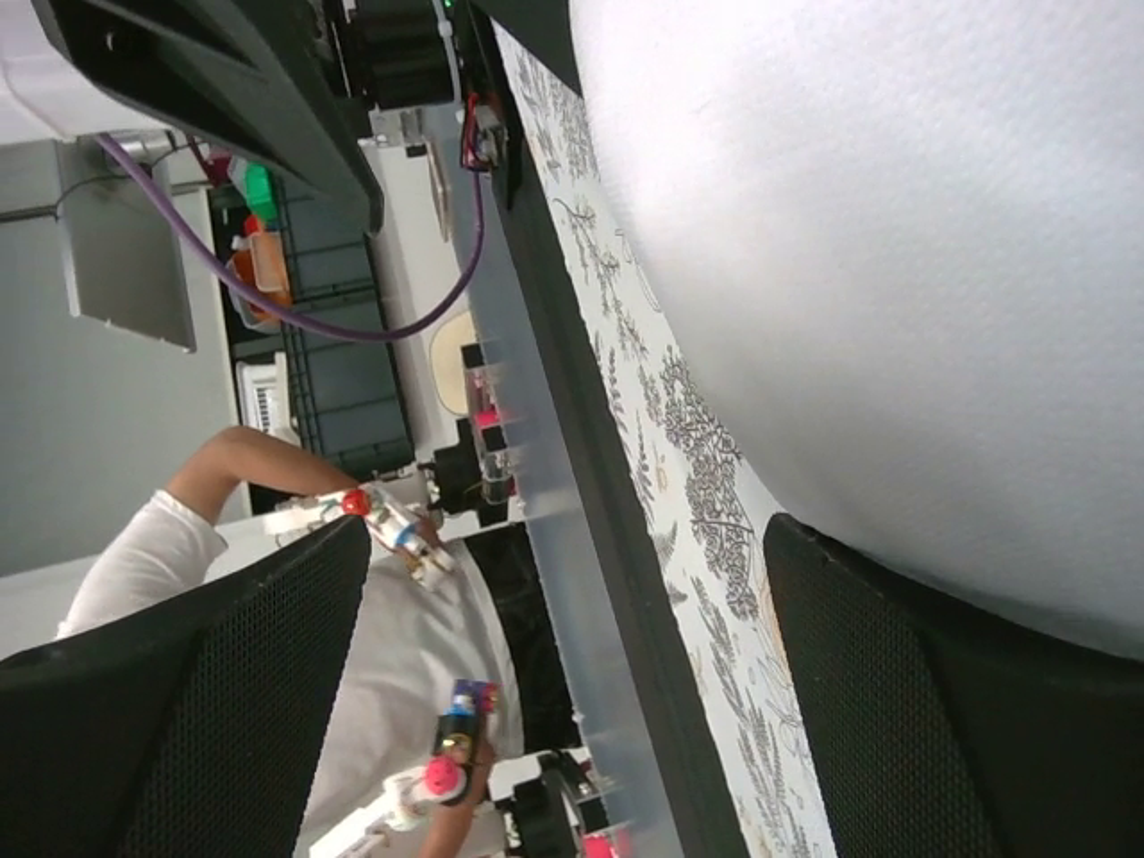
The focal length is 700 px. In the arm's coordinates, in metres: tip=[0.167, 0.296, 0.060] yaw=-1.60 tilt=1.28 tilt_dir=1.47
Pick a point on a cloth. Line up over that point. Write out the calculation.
Cloth: pixel (708, 508)
Going straight down, the gripper lands at: (775, 476)
Error right in the picture ≈ -0.026 m
Error up in the picture ≈ -0.044 m
Picture right, in the arm's axes = (cos(yaw), sin(yaw)) = (cos(-1.60), sin(-1.60)) = (-0.029, -1.000)
Picture up, in the arm's axes = (-sin(yaw), cos(yaw)) = (1.000, -0.029)
Move = error right × picture right + error up × picture up = -0.026 × (-0.029, -1.000) + (-0.044) × (1.000, -0.029) = (-0.043, 0.027) m
Target = tip + move = (0.167, 0.296) + (-0.043, 0.027) = (0.124, 0.323) m
Distance to move = √((-0.043)² + 0.027²) = 0.051 m
Lined up to begin with (within 0.02 m)? 0.051 ≥ 0.02, so no
